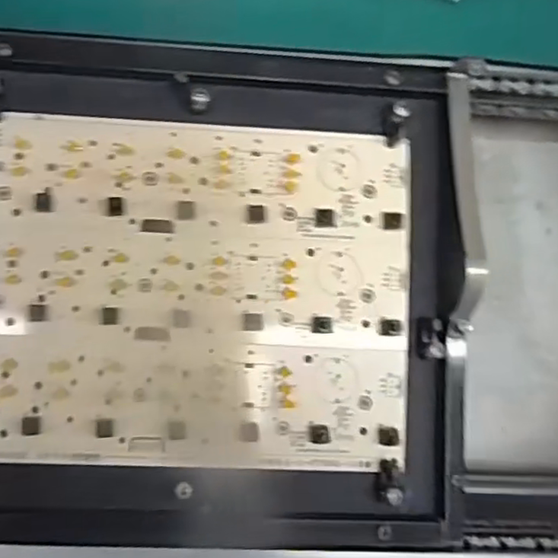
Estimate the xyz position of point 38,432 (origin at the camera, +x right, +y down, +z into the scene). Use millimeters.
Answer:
(-114, 73, 266)

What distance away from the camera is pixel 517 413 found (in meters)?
0.43

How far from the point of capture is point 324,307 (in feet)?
0.99

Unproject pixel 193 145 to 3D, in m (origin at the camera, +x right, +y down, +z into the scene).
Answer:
(-0.044, -0.066, 0.296)

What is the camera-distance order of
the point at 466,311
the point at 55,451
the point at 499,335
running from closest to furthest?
1. the point at 55,451
2. the point at 466,311
3. the point at 499,335

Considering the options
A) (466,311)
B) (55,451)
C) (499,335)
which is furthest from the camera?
(499,335)

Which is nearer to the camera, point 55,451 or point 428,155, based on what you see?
point 55,451

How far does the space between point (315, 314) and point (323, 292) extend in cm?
1.2

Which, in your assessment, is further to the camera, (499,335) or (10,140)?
(499,335)

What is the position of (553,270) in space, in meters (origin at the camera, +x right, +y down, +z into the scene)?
(0.186, -0.005, 0.454)

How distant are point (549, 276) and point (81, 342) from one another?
0.33m

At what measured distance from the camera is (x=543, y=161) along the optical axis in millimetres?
464

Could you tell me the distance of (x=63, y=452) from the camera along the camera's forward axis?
269 millimetres

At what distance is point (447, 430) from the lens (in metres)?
0.31

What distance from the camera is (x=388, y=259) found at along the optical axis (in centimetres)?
31.3

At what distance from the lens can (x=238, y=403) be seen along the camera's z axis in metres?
0.29

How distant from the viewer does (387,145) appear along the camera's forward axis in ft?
1.04

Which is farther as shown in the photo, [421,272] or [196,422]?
[421,272]

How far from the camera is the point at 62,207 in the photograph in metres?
0.28

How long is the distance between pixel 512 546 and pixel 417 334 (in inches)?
4.65

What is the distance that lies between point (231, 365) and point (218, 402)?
1.9 cm

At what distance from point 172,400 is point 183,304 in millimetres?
47

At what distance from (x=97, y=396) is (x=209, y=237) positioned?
9.4cm
